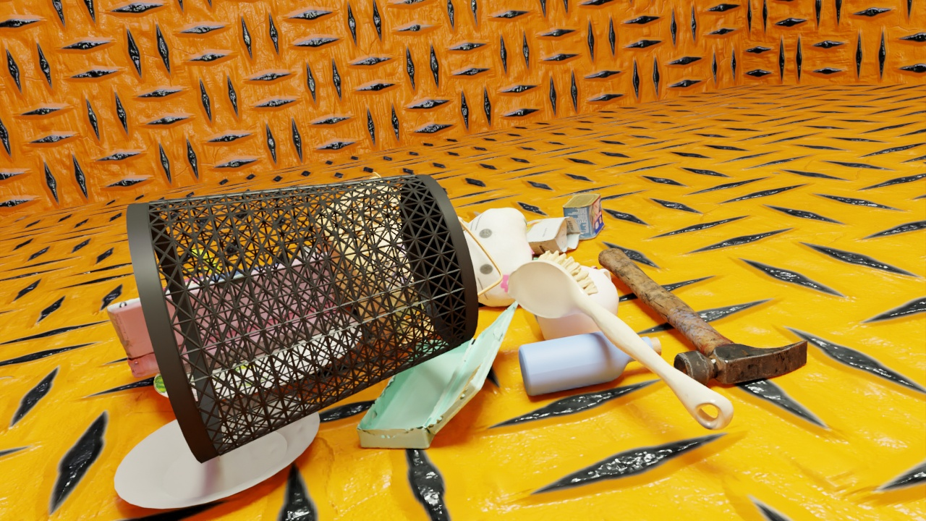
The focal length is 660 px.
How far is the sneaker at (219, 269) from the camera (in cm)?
90.0
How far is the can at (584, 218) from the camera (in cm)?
111.1
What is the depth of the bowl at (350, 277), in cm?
93.4
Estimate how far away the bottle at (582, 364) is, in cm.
62.2
